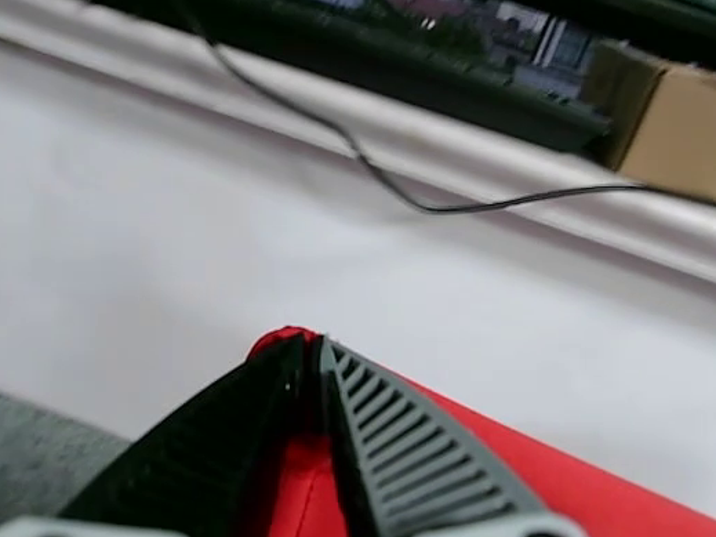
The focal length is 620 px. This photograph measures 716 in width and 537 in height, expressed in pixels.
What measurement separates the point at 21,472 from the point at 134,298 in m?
0.120

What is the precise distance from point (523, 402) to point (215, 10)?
0.881ft

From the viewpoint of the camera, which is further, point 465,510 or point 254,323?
point 254,323

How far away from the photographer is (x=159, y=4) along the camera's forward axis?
30.5 centimetres

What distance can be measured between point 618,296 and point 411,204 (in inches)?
4.69

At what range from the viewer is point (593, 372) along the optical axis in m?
0.351

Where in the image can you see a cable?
(451, 210)

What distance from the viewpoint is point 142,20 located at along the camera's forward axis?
1.015 feet

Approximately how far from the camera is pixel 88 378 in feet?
1.349

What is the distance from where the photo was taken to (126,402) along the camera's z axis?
413mm

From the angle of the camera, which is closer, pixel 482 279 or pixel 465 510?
pixel 465 510

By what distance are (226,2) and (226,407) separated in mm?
245

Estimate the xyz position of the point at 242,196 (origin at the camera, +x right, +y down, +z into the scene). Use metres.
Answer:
(-0.066, -0.041, 0.350)

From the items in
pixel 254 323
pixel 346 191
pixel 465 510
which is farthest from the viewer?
pixel 254 323

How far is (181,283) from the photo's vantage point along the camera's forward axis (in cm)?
37.6

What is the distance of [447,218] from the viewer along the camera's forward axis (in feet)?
1.097

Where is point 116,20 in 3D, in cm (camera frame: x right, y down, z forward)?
(-12.0, -12.4, 30.6)

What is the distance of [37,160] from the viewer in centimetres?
36.3
